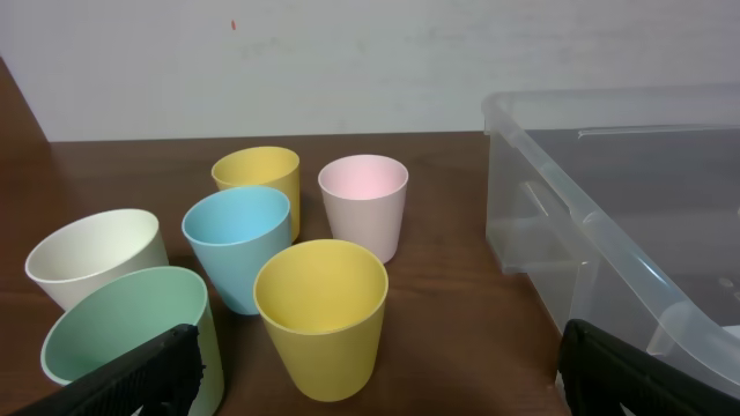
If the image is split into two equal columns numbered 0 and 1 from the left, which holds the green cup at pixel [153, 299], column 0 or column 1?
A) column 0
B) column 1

A

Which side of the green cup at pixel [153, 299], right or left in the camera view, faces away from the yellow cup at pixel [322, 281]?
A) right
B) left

B

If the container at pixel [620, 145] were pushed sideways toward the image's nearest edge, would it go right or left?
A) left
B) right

B

